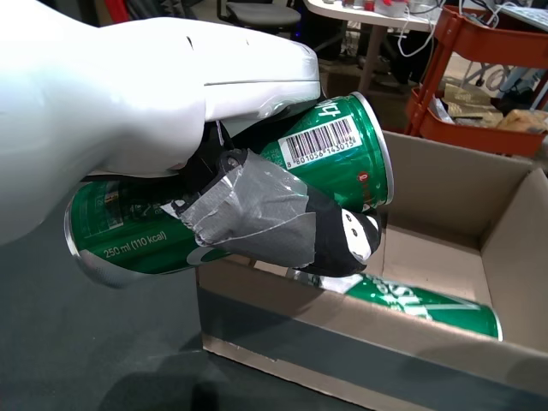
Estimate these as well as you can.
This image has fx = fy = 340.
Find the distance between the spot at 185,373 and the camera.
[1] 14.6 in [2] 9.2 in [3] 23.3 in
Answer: 2
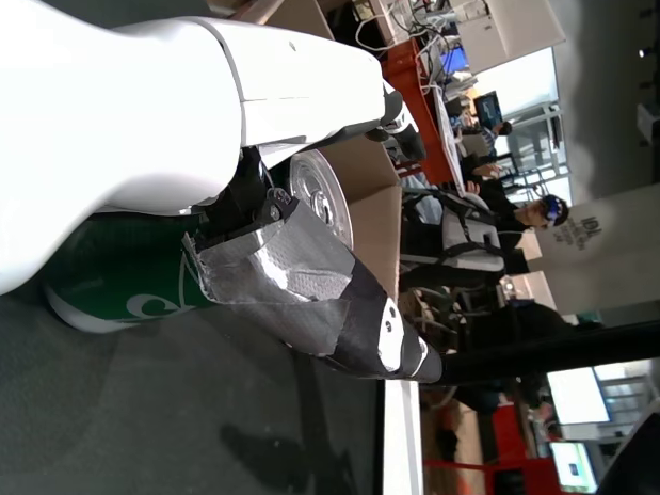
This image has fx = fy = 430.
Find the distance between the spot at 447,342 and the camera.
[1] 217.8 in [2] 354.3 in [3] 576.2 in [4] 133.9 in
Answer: 4
